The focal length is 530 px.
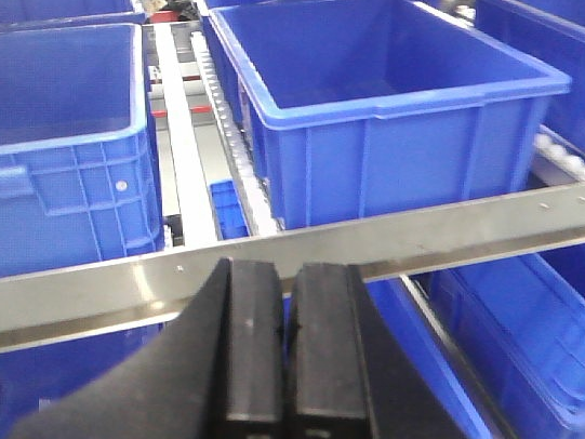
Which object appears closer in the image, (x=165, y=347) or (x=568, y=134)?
(x=165, y=347)

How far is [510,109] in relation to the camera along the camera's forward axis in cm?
59.8

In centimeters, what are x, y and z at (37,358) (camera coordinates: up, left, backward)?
(-25.5, 47.1, -100.2)

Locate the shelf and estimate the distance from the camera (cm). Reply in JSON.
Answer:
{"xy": [155, 281], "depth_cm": 60.1}

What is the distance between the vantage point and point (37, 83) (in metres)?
0.81

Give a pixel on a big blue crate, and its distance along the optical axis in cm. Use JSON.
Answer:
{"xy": [394, 107], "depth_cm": 54.7}

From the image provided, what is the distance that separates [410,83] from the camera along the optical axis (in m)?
0.93

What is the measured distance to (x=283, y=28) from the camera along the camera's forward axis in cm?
92.3

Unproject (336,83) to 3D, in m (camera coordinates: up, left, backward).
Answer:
(0.258, -0.084, -1.004)

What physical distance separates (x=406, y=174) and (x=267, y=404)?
1.834ft

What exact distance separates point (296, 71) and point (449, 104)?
470 millimetres

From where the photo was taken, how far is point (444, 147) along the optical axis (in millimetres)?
609

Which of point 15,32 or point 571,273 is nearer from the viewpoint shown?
point 15,32

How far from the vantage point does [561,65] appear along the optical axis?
2.752ft

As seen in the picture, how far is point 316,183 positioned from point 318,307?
49.7 cm

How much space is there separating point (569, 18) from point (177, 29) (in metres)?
0.88

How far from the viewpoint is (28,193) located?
0.50 meters

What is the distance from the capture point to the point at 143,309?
61.4 centimetres

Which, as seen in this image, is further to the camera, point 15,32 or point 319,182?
point 15,32
